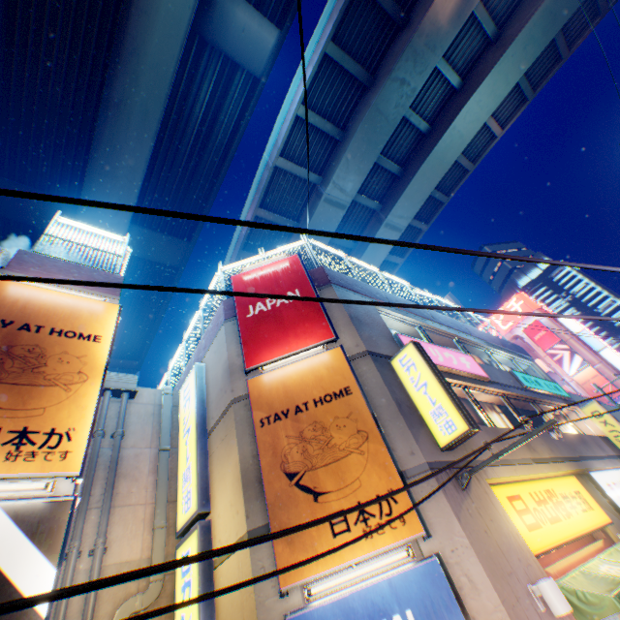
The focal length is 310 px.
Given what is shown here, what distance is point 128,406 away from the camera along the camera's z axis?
33.2 ft

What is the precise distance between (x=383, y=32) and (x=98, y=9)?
45.9ft

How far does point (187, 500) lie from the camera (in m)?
8.12

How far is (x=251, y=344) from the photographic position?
898 cm

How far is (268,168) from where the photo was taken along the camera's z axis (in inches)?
790

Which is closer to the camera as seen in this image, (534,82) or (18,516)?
(18,516)

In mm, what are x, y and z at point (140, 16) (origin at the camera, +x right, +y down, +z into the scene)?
(-7468, -12946, 13695)

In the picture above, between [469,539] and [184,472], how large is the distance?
724 cm

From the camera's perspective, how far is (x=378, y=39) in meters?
17.0

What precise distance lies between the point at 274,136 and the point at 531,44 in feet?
51.2

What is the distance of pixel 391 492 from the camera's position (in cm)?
273

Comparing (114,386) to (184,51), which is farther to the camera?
(184,51)

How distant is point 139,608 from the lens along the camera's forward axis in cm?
690

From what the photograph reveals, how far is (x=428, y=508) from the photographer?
5707 millimetres

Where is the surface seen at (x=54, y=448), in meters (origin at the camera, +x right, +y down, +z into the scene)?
(-4.28, 2.32, 5.20)

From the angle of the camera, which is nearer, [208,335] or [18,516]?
[18,516]

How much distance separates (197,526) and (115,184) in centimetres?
1819

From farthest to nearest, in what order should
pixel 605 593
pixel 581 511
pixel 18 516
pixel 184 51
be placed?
pixel 184 51
pixel 581 511
pixel 605 593
pixel 18 516

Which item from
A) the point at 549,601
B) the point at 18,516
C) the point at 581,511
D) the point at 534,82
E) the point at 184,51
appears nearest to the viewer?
the point at 18,516

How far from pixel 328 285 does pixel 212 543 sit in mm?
7544

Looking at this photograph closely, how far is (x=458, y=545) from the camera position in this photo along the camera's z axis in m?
5.27

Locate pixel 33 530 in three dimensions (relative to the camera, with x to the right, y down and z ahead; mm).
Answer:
(-3914, 3119, 4387)

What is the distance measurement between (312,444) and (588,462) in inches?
445
